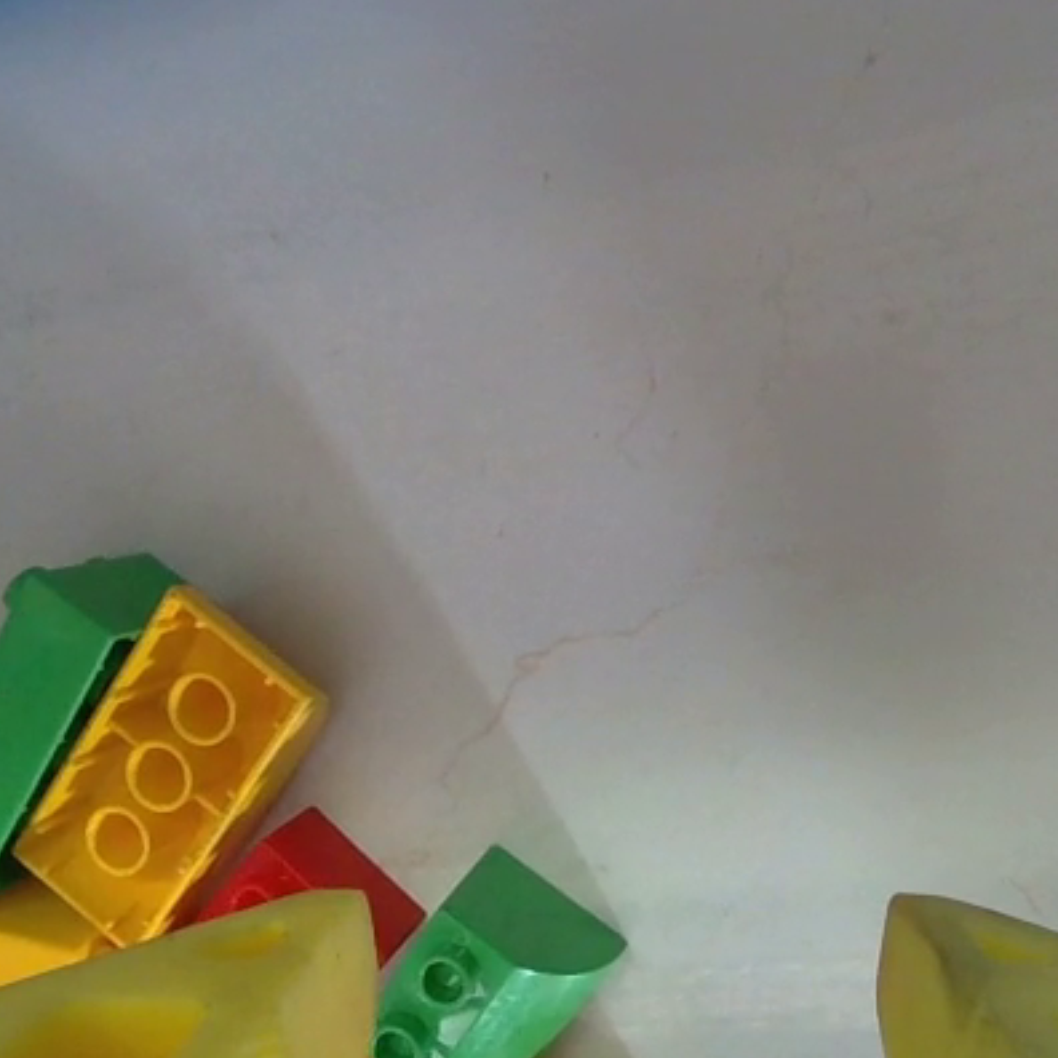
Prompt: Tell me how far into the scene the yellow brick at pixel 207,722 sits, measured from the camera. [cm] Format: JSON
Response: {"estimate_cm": 18.4}

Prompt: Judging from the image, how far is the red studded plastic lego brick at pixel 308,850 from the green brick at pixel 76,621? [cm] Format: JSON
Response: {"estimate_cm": 5.8}

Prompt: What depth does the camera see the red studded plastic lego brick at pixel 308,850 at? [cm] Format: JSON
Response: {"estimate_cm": 19.3}

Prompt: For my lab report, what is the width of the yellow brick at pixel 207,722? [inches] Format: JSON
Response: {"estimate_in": 1.4}

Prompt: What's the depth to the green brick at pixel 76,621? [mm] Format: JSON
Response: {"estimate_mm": 175}

